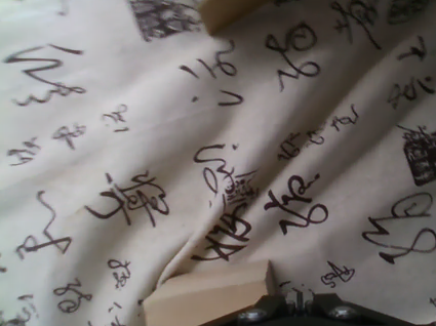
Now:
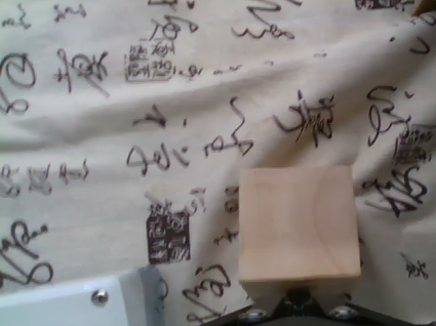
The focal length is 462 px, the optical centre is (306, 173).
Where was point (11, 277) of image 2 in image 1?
out of view
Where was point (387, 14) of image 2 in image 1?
[182, 39]
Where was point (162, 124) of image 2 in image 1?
out of view
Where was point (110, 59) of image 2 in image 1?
out of view
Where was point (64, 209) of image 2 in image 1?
out of view
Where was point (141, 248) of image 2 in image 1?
out of view
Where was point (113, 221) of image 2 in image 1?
out of view
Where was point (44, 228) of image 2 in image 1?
out of view
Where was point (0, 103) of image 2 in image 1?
out of view
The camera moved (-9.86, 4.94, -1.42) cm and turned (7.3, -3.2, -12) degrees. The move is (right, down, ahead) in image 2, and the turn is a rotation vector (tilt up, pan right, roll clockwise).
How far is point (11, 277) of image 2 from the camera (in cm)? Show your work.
Same point in image 1: out of view, so can't triangulate
Depth: about 28.1 cm
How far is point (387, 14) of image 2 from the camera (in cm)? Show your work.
Same point in image 1: (182, 39)
Lens distortion: small
Without the rotation = (182, 39) rotated by (-7.3, 3.2, 12) degrees = (236, 83)
Shift in x = 236 - 387 = -151 px
Pixels from centre = 236 - 306 = -70 px
Depth = (focal length * move right - pixels from centre * move ahead) / shift = (462 * (-9.86) - (-70) * (-1.42)) / (-151) = (-4555.32 - 99.4) / (-151) = -4654.72 / (-151) = 30.8 cm
